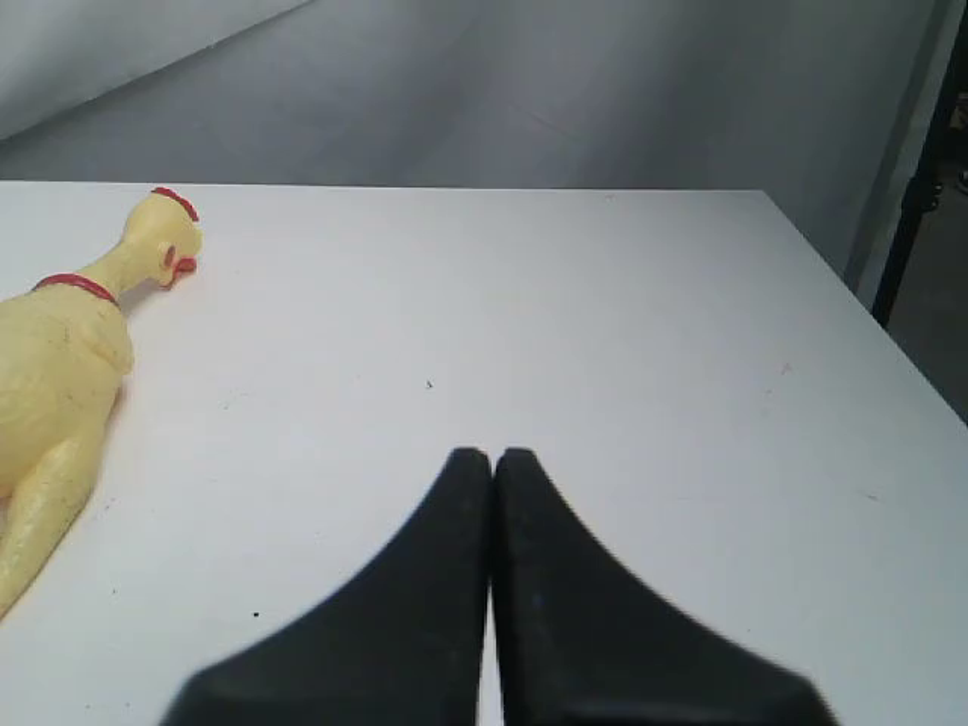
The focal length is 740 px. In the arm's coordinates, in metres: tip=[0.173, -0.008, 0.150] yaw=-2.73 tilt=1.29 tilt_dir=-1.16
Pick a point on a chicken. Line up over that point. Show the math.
Chicken: at (62, 378)
Going straight down, the gripper lands: below the image
Gap right in the image ≈ -0.193 m
Gap up in the image ≈ 0.195 m
Image right, in the arm's axes = (cos(yaw), sin(yaw)) = (cos(-2.73), sin(-2.73)) = (-0.916, -0.400)
Image up, in the arm's axes = (-sin(yaw), cos(yaw)) = (0.400, -0.916)
Move = gap right × image right + gap up × image up = -0.193 × (-0.916, -0.400) + 0.195 × (0.400, -0.916) = (0.255, -0.101) m
Target = tip + move = (0.173, -0.008) + (0.255, -0.101) = (0.428, -0.109) m
Length of the move = √(0.255² + (-0.101)²) = 0.274 m
Lined up already (within 0.02 m)? 0.274 ≥ 0.02, so no
